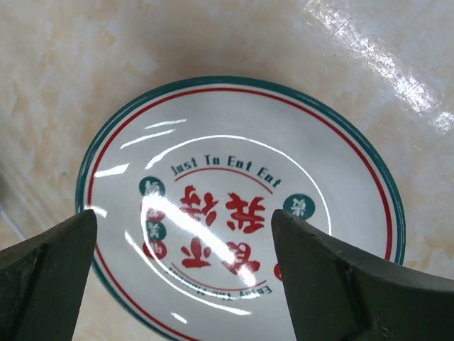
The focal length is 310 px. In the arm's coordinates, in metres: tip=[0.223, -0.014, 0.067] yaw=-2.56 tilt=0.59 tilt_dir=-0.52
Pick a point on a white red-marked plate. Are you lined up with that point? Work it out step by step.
White red-marked plate: at (222, 149)
Where the gripper would land: (209, 176)
Error right in the image ≈ 0.008 m
Error up in the image ≈ 0.019 m
Image right, in the arm's axes = (cos(yaw), sin(yaw)) = (cos(-2.56), sin(-2.56)) = (-0.836, -0.549)
Image up, in the arm's axes = (-sin(yaw), cos(yaw)) = (0.549, -0.836)
Move = error right · image right + error up · image up = 0.008 · (-0.836, -0.549) + 0.019 · (0.549, -0.836) = (0.004, -0.020) m
Goal = tip + move = (0.223, -0.014) + (0.004, -0.020) = (0.227, -0.034) m
Distance to move = √(0.004² + (-0.020)²) = 0.02040 m
Lined up (within 0.02 m)? 0.02040 ≥ 0.02, so no
